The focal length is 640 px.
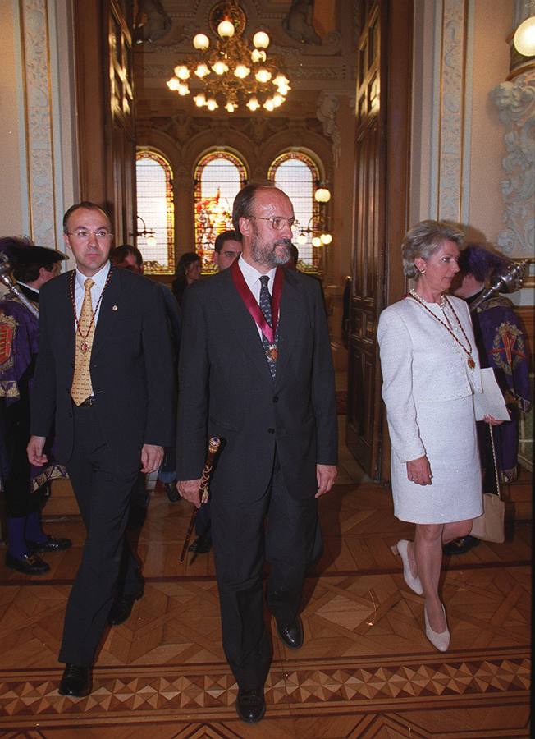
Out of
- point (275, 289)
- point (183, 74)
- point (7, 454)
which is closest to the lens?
point (275, 289)

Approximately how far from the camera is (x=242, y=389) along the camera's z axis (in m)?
2.33

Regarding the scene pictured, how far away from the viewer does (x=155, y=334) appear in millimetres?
2643

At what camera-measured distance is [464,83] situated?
173 inches

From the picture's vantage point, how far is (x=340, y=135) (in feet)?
37.5

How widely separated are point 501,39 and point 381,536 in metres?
3.46

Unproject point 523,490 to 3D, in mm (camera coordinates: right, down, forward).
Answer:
(1728, 818, 4305)

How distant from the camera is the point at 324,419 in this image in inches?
100.0

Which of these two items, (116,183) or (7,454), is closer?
(7,454)

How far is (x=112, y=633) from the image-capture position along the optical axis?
9.76 feet

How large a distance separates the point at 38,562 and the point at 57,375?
152 centimetres

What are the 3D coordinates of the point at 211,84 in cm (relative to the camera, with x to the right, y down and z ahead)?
(-85, -432, 965)

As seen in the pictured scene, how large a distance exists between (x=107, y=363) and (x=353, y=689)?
1.62 metres

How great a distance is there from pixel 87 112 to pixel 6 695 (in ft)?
11.9

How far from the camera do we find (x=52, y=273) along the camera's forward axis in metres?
3.74

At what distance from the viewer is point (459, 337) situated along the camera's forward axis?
275 centimetres

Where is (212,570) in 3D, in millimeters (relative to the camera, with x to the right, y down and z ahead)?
(-312, 1130, 3588)

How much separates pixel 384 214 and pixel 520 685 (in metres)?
3.36

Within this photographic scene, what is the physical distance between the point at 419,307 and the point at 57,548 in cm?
263

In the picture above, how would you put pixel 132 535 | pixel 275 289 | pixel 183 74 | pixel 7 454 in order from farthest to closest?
pixel 183 74
pixel 132 535
pixel 7 454
pixel 275 289

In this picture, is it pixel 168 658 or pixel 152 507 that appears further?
pixel 152 507

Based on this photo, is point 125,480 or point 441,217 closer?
point 125,480

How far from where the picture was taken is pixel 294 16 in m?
10.4
